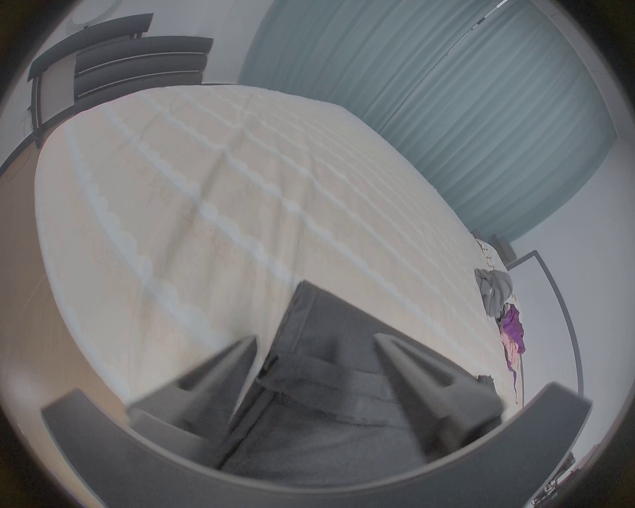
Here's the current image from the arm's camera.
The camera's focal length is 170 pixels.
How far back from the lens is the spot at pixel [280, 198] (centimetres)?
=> 19
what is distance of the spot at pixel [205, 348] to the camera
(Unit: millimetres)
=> 93
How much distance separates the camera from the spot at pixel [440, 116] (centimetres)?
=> 92
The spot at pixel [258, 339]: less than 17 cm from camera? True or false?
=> true
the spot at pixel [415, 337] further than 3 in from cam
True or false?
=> true
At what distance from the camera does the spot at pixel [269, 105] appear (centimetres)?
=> 35
